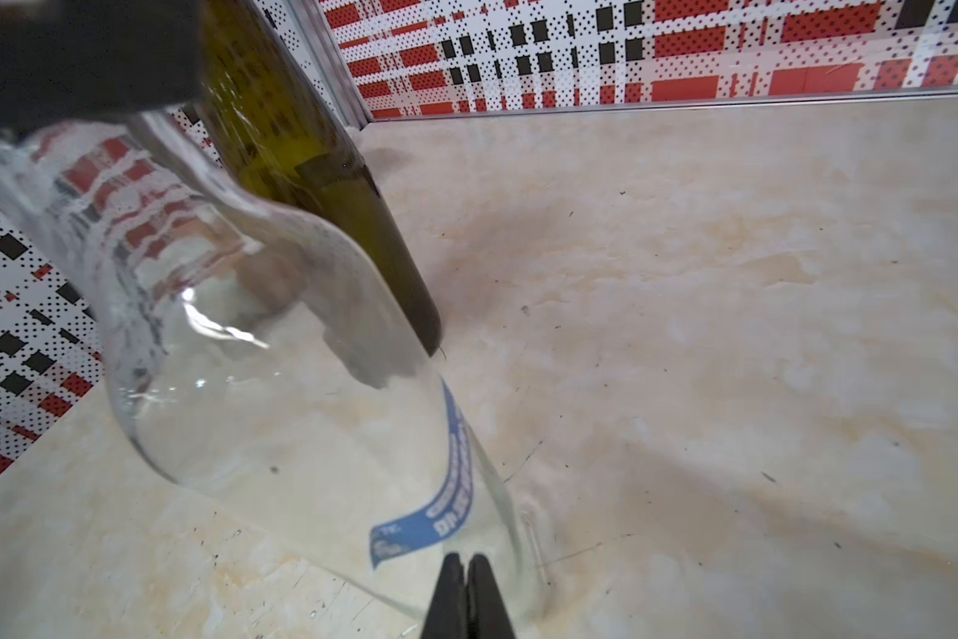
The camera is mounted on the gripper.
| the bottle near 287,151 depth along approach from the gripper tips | 168 mm. |
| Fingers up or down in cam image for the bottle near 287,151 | Up. |
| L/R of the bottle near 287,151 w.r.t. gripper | Left. |
